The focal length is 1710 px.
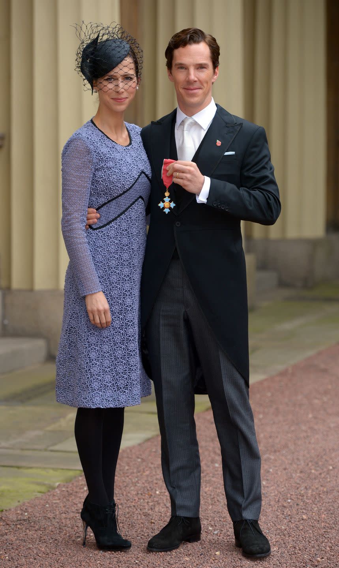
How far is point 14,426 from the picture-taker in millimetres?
9859

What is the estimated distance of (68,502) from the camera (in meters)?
7.27

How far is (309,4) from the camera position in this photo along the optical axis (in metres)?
23.4

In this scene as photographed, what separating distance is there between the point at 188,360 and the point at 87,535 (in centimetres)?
88

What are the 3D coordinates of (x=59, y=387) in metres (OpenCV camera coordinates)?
(-0.40, 0.37, 6.17)

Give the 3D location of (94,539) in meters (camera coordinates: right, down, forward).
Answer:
(-0.28, 0.94, 6.32)

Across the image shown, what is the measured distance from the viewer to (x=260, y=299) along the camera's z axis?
2137cm

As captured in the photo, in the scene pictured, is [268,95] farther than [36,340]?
Yes

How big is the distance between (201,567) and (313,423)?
14.0 feet

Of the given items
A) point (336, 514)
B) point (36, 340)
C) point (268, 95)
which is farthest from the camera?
point (268, 95)

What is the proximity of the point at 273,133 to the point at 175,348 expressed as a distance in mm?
17273

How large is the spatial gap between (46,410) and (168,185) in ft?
16.3

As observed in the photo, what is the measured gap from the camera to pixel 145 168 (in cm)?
603

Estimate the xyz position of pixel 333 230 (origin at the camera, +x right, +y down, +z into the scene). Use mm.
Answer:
(2646, -855, 27609)

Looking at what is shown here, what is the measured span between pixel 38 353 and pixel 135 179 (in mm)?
7449

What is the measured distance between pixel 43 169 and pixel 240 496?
754 centimetres

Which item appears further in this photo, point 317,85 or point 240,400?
point 317,85

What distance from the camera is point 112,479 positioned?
630cm

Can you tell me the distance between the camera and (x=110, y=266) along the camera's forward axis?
19.5 feet

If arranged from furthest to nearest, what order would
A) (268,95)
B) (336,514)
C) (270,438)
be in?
1. (268,95)
2. (270,438)
3. (336,514)

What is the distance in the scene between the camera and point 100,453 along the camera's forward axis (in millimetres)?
6078

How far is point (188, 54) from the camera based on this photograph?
566 cm
